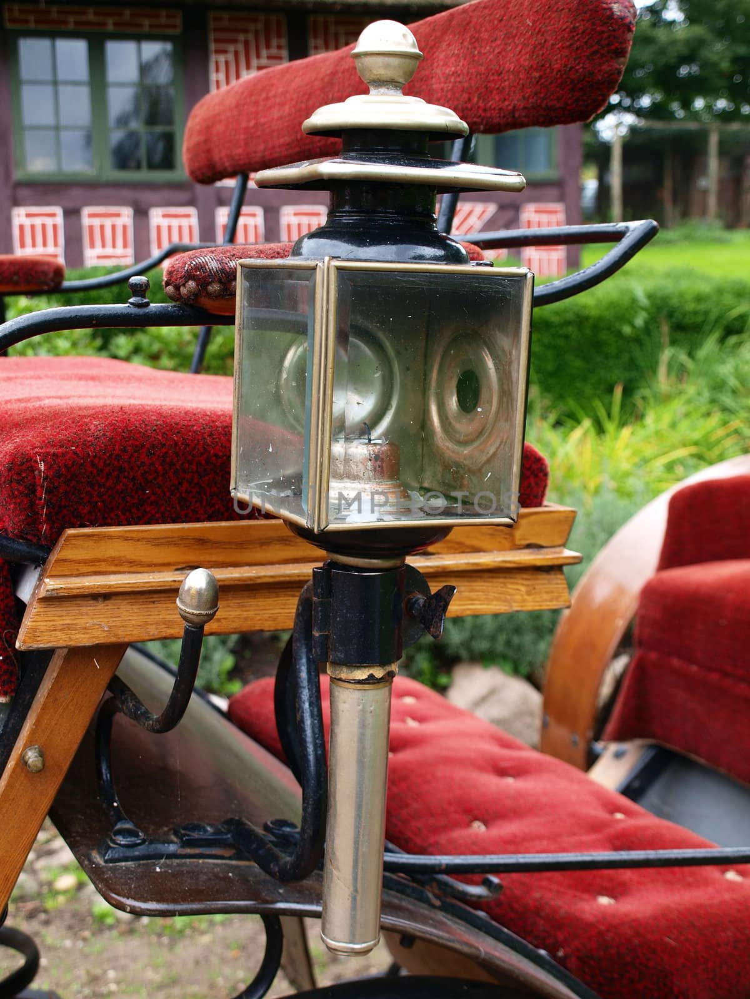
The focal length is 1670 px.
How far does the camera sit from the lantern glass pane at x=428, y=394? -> Close to 0.904 metres.
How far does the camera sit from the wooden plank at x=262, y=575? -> Close to 1.040 metres.
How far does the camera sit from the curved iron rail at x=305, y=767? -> Close to 0.975 metres.
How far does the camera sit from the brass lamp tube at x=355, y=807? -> Close to 0.911 metres.
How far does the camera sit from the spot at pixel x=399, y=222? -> Close to 0.903 metres.
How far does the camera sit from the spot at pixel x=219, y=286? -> Close to 0.945 metres.
